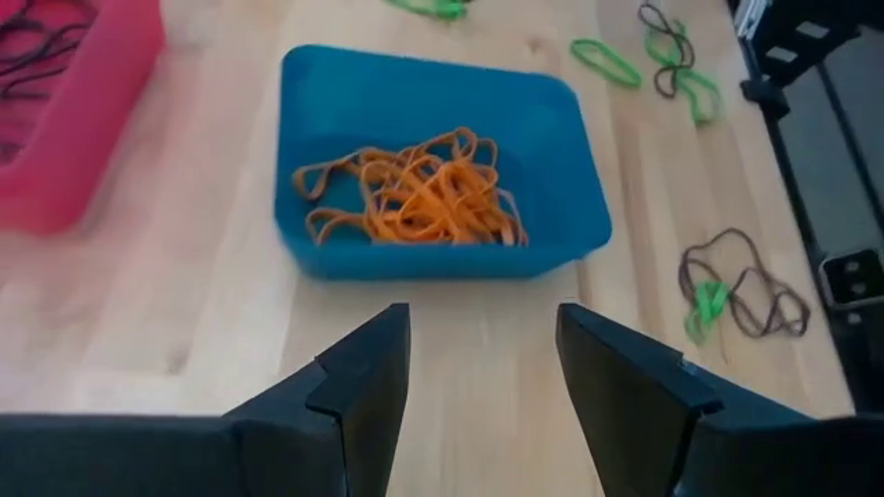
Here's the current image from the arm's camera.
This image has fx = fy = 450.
To end up at the blue basket at pixel x=363, y=98, should the red basket at pixel x=62, y=129 be nudged left or right?
A. left
B. right
B

Which way in the image should the gripper move, vertically, to close in on the red basket at pixel x=62, y=129? Select up or down.
A. up
B. down
A

